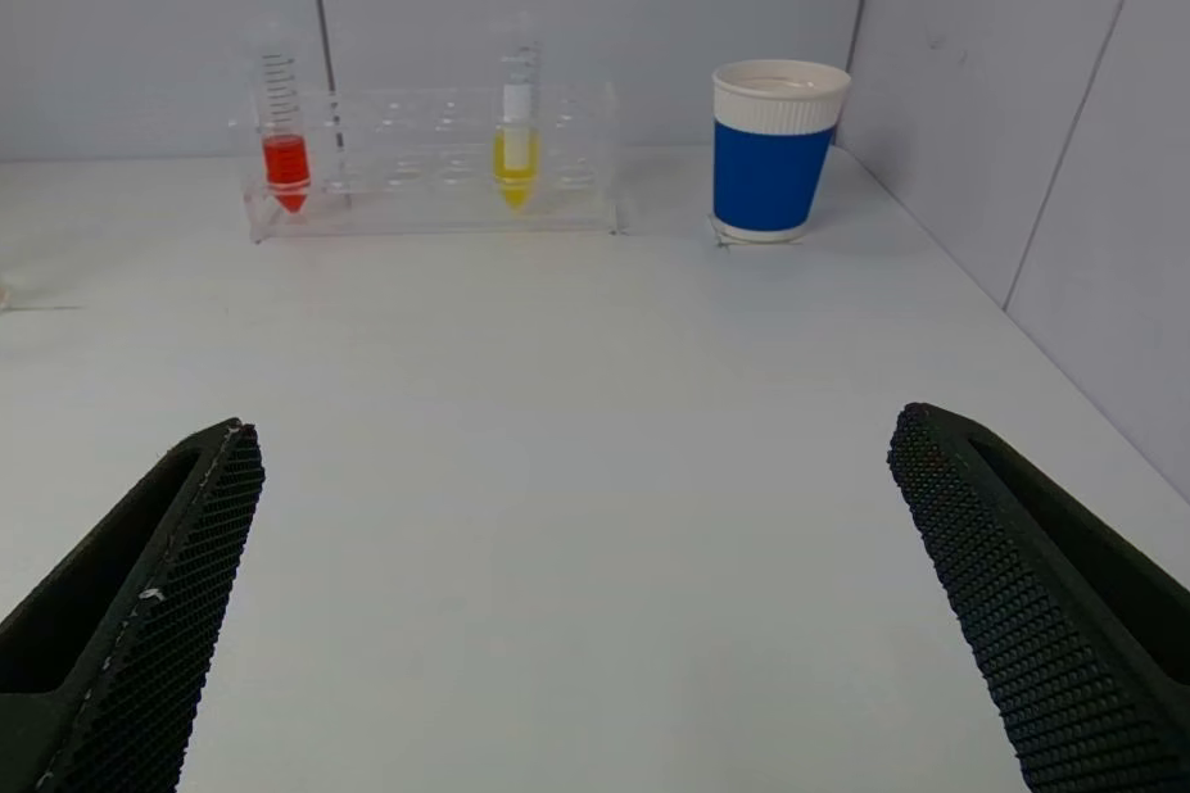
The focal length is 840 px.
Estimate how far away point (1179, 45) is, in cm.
31.9
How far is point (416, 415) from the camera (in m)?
0.380
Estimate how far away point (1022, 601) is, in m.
0.092
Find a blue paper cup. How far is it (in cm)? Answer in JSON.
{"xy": [777, 104], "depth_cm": 45.6}
